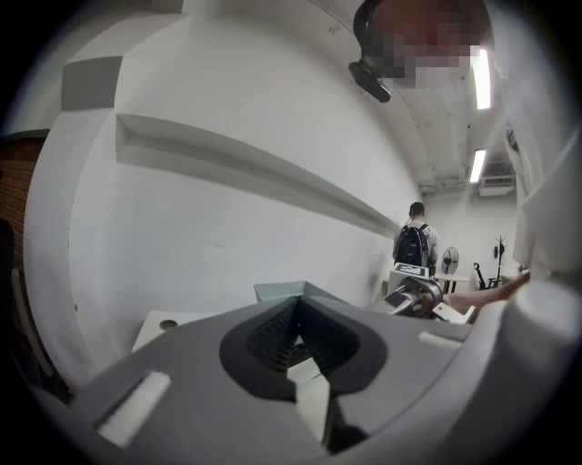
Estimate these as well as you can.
camera depth of the spot at pixel (318, 178): 27.6 in.
closest between the spot at pixel (331, 264) and the spot at pixel (386, 232): The spot at pixel (331, 264).
lens-to-spot at pixel (364, 276) distance: 49.4 in.
foreground pick, the spot at pixel (386, 128) vs the spot at pixel (225, 240): The spot at pixel (225, 240).
the spot at pixel (364, 276) / the spot at pixel (318, 178) distance: 43.1 in.
